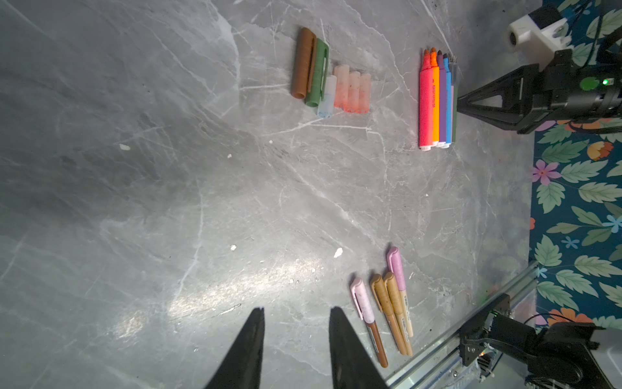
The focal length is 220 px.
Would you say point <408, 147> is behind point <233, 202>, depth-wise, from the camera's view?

yes

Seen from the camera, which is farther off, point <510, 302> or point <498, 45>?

point <510, 302>

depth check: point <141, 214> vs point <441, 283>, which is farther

point <441, 283>

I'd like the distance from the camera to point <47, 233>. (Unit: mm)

135

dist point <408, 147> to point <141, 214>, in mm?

311

